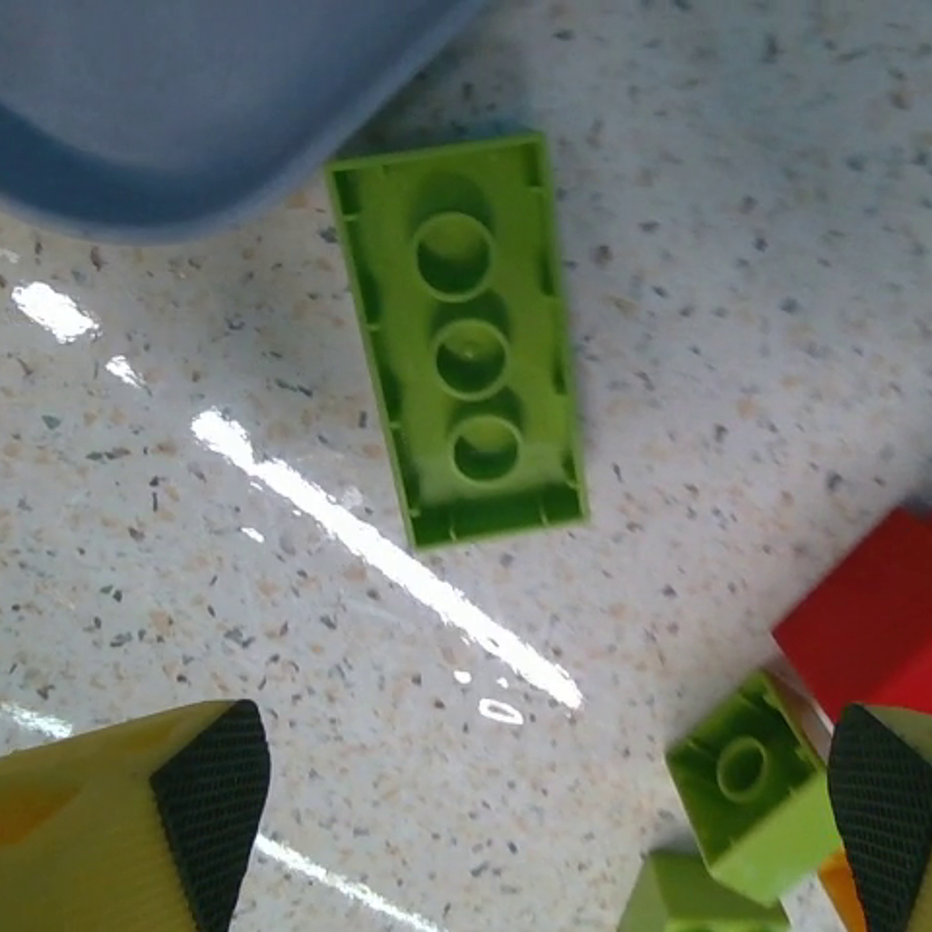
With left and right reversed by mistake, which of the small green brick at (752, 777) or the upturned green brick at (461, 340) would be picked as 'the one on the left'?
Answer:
the small green brick
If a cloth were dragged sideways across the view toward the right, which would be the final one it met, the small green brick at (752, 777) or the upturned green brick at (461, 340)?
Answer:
the small green brick
